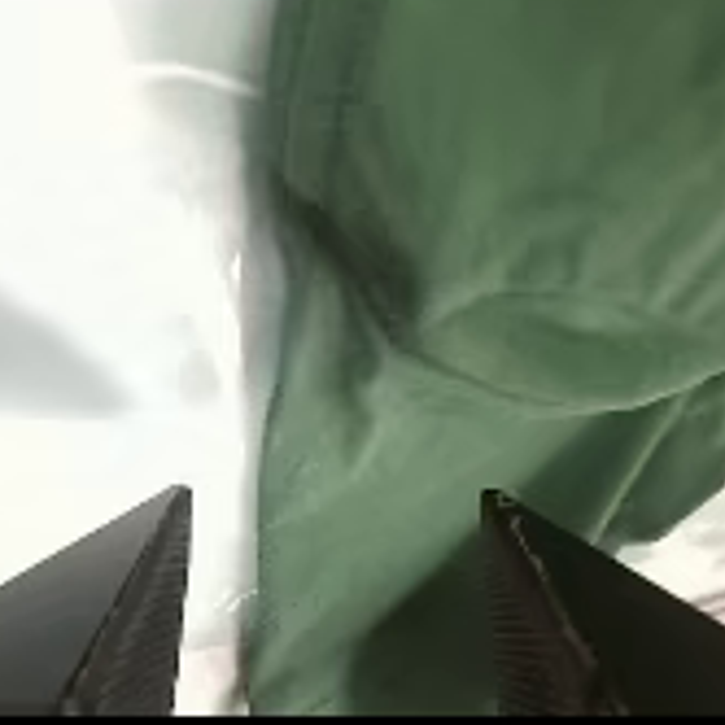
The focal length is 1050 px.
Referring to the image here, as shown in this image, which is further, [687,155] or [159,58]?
[687,155]

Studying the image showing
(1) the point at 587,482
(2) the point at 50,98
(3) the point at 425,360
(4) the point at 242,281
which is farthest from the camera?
(1) the point at 587,482

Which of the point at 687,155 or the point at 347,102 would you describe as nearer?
the point at 347,102

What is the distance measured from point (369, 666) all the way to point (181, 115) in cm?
23.5

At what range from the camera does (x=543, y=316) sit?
0.773 feet

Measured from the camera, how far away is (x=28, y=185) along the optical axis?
5.30 inches

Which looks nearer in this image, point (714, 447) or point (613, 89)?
point (613, 89)

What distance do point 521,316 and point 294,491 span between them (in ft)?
0.21

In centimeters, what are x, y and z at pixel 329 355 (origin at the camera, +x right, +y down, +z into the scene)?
(-0.6, -0.1, 19.9)

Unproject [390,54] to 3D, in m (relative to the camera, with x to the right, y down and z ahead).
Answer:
(0.004, -0.045, 0.154)

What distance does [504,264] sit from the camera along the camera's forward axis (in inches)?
8.21

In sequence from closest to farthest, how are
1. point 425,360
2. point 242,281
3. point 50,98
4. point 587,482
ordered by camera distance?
point 50,98 → point 242,281 → point 425,360 → point 587,482

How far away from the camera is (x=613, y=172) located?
0.21 m

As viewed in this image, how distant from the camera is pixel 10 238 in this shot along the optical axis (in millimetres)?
139

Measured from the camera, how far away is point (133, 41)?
128 millimetres

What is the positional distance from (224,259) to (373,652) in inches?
7.75

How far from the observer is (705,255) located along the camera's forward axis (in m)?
0.26

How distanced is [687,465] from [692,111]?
188mm

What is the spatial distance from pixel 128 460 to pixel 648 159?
119 mm

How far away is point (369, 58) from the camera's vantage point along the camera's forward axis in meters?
0.15

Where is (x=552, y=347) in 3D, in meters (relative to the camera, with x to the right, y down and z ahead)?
(0.044, -0.004, 0.245)

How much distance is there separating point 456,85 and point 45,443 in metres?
0.09

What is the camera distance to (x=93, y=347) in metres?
0.16
